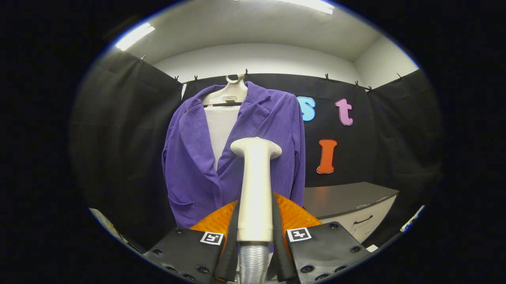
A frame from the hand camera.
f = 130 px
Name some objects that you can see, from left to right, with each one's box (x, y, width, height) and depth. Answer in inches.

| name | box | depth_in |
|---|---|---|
| purple corduroy jacket | [162, 82, 143, 146] | 12.6 |
| white clothes hanger | [202, 74, 45, 32] | 15.0 |
| blue letter | [296, 97, 19, 24] | 39.4 |
| orange letter | [317, 139, 21, 35] | 38.1 |
| pink letter | [336, 99, 17, 27] | 37.7 |

